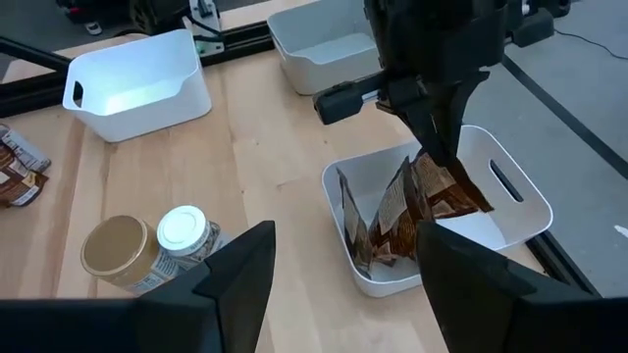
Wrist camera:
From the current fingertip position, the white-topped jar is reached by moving 12.3 cm left, 8.9 cm down and 14.9 cm forward.
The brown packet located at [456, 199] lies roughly 21.3 cm from the fingertips.
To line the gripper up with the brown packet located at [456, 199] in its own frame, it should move 11.8 cm right and 6.4 cm down.
